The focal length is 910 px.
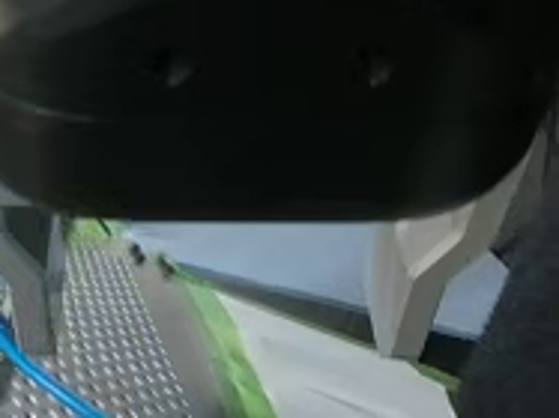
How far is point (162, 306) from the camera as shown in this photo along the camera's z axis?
72.1 centimetres

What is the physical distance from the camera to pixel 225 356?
0.667m

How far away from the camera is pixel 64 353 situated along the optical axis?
1.721 feet

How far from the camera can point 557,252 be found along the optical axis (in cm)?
87.4

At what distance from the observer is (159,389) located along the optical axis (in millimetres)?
543

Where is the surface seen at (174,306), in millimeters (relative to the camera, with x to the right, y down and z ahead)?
(-85, 79, 737)

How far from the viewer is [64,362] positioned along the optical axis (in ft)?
1.677

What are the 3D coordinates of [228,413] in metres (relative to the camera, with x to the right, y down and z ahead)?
(-0.031, 0.127, 0.556)

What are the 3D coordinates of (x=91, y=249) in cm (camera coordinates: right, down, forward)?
(-16.5, 3.5, 78.9)

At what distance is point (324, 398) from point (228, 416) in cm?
16.4

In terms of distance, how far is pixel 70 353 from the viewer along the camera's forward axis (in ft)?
1.738

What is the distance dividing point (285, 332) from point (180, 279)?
0.108 meters

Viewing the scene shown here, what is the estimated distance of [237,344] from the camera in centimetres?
71.0

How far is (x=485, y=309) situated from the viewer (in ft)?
3.581

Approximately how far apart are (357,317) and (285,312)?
8.8cm
